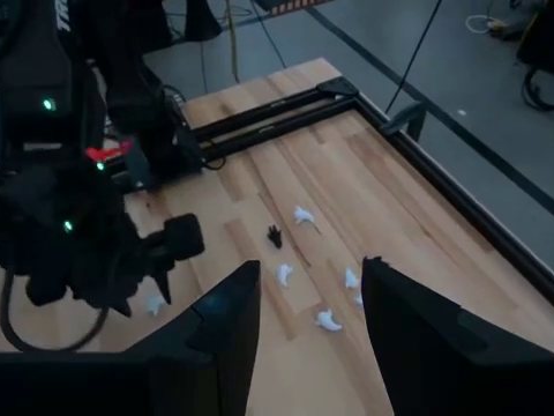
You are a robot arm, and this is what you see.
- Which would the camera see as farther away: pixel <239, 310> or pixel <216, 217>?
[1] pixel <216, 217> [2] pixel <239, 310>
- [1]
- Along the viewing direction, how far away is pixel <539, 203>?
[1] 0.81 metres [2] 3.25 metres [3] 1.63 metres
- [3]
- Tell me by how much pixel <473, 69> is farther from the camera than pixel <546, 311>.
[1] 1.09 metres [2] 1.80 metres
- [2]
- Find the depth of pixel <439, 153>.
[1] 1.85 metres [2] 3.68 metres [3] 7.34 metres [4] 14.62 metres
- [1]
- Estimate the distance from the camera to pixel <178, 23>.
[1] 1.27 metres [2] 2.71 metres [3] 0.60 metres
- [2]
- How far does pixel <239, 310> sit from pixel <473, 69>?
[1] 4.84 metres [2] 2.63 metres [3] 1.43 metres
- [2]
- How far is pixel <178, 23> located from pixel <546, 311>?
[1] 1.83 metres [2] 1.17 metres [3] 4.52 metres [4] 2.88 metres
- [4]
